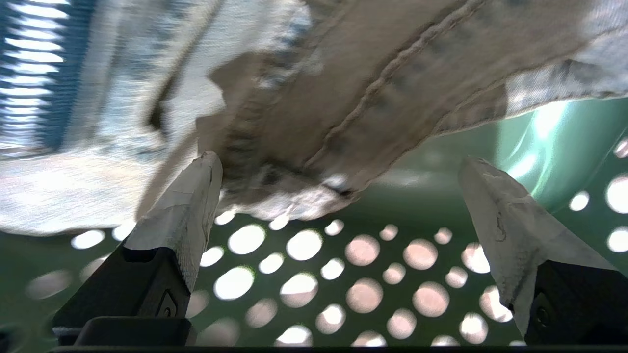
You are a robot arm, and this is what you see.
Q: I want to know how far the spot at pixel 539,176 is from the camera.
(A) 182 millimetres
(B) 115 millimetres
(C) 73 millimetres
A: A
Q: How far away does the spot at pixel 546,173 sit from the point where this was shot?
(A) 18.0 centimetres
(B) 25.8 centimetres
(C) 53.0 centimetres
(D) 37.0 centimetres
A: A
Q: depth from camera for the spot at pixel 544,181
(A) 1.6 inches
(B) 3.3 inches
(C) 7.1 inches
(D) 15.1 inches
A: C
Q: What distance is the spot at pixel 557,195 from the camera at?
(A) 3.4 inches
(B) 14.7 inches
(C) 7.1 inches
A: C
